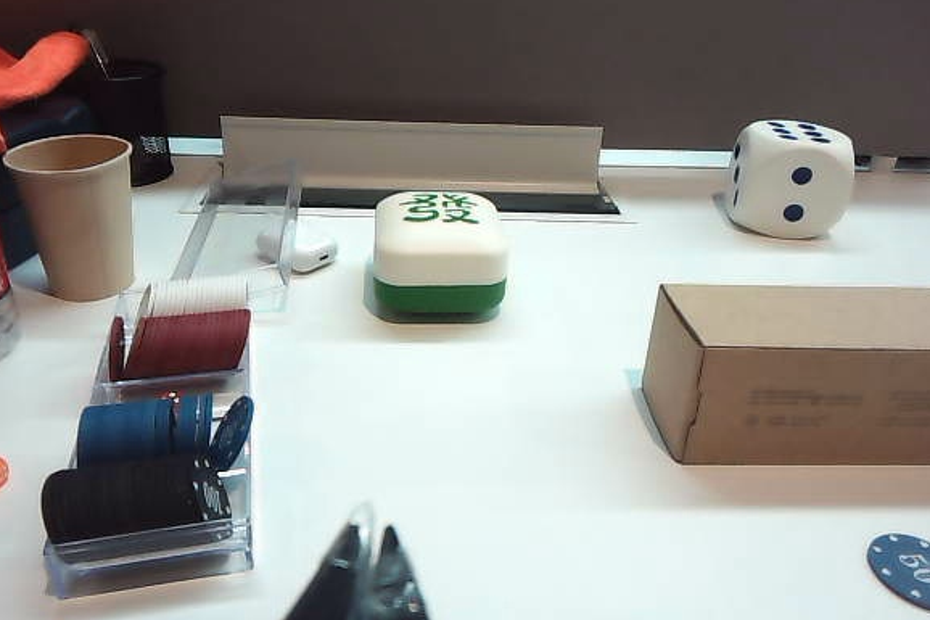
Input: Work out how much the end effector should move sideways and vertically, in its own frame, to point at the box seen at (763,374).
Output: right 15.7 cm, then down 13.0 cm
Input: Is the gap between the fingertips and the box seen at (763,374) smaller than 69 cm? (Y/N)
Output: Y
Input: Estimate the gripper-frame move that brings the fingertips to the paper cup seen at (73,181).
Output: left 21.1 cm, then down 9.0 cm, then forward 33.8 cm
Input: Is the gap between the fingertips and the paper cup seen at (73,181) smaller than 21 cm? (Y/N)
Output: N
